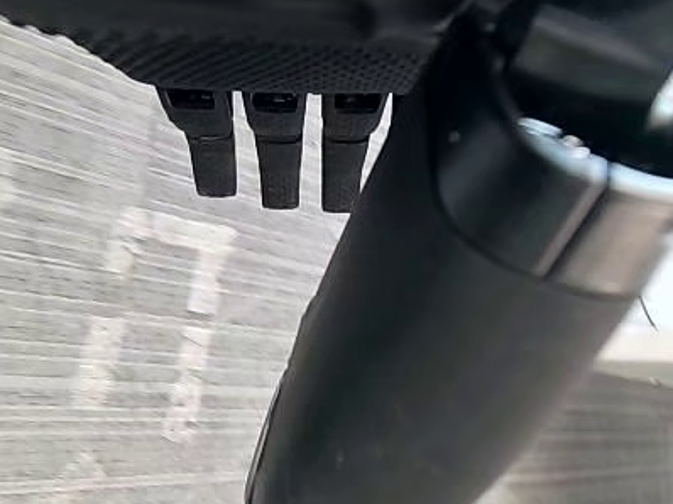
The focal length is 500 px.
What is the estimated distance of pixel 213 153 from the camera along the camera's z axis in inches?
5.93

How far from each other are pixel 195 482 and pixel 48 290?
0.319 metres

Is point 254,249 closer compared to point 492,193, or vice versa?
point 492,193

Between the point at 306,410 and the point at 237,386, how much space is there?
0.694 meters

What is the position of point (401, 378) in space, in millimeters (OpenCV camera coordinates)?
(8, 15, 62)

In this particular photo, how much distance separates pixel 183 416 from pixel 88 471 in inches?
4.94

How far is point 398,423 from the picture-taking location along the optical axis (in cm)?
6.5

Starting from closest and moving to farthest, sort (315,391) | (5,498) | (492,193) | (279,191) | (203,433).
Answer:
(492,193) → (315,391) → (279,191) → (5,498) → (203,433)

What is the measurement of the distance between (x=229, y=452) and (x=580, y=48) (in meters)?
0.752

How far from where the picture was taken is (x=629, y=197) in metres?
0.047

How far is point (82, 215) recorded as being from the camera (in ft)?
2.001

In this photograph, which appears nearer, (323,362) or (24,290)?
(323,362)

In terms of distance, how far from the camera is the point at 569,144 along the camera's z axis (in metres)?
0.048

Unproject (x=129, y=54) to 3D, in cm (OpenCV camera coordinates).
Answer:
(-3.2, -3.1, 7.6)

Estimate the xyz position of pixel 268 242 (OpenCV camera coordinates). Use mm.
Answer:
(-109, -16, 787)

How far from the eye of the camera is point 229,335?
0.730 m

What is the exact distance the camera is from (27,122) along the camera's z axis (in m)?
0.579

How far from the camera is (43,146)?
58.7 centimetres

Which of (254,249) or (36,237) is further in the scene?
(254,249)

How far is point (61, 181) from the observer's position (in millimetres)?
597

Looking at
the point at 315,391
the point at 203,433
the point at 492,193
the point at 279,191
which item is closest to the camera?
the point at 492,193

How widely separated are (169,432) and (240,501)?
0.153 meters

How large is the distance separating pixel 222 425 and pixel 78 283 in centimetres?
27.8
